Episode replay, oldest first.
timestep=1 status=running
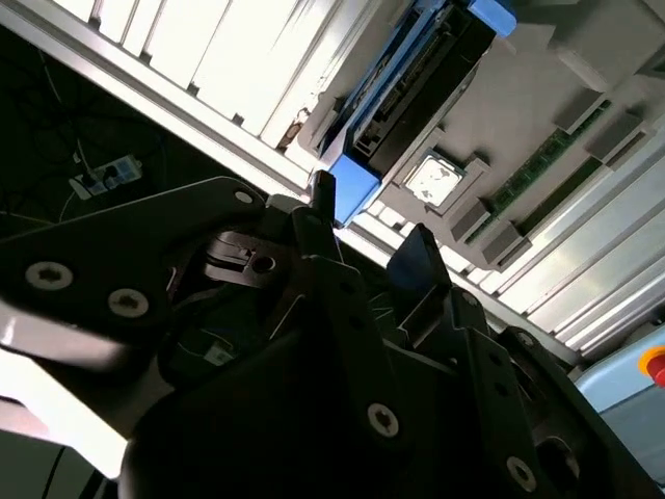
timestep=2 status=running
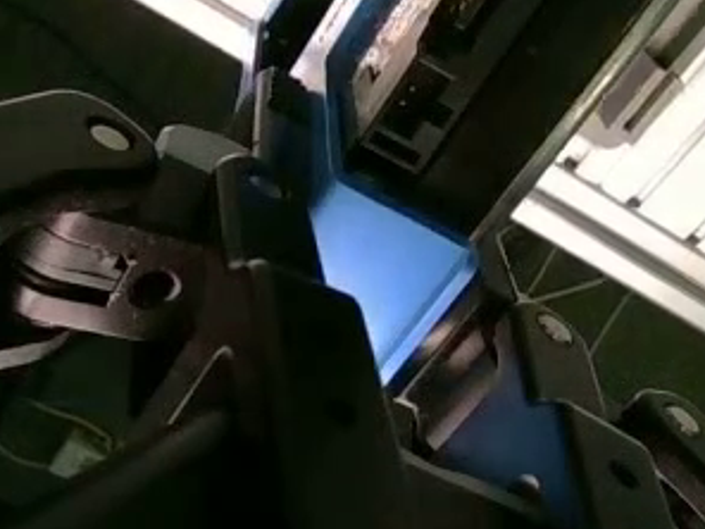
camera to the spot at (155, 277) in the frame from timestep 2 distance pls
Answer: 11.1 cm
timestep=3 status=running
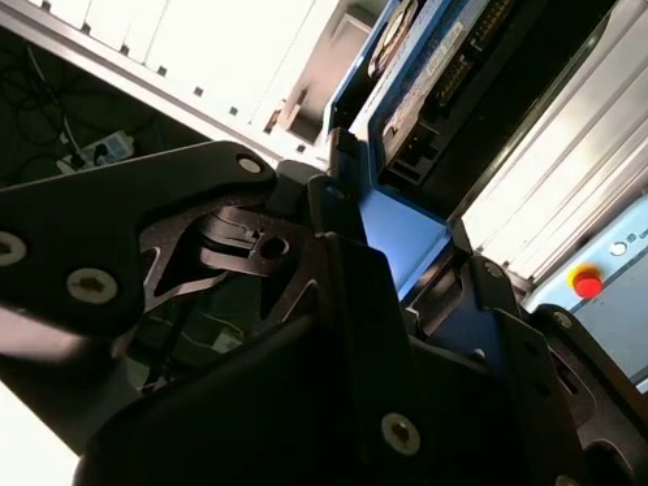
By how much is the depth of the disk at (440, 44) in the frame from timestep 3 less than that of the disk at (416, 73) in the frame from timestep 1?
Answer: 2.4 cm
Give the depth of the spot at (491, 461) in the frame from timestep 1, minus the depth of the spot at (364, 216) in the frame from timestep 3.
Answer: -6.2 cm
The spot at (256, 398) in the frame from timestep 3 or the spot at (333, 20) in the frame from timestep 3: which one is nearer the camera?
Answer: the spot at (256, 398) in the frame from timestep 3
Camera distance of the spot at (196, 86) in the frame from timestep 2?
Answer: 132.1 cm
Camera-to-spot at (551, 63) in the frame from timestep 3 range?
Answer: 11.4 cm
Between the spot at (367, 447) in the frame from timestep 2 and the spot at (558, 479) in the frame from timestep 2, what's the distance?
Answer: 2.6 cm
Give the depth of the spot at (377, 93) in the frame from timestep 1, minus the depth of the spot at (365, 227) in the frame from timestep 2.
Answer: 4.8 cm
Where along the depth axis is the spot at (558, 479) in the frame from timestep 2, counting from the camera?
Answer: 9.8 cm
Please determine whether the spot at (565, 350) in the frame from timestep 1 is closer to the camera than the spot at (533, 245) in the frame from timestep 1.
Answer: no
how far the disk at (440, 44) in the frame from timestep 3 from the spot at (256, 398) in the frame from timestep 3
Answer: 10.1 cm
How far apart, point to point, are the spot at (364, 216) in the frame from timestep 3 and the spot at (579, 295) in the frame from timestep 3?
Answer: 51.3 cm
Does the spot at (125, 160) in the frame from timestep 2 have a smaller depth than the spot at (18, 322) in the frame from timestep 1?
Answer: no
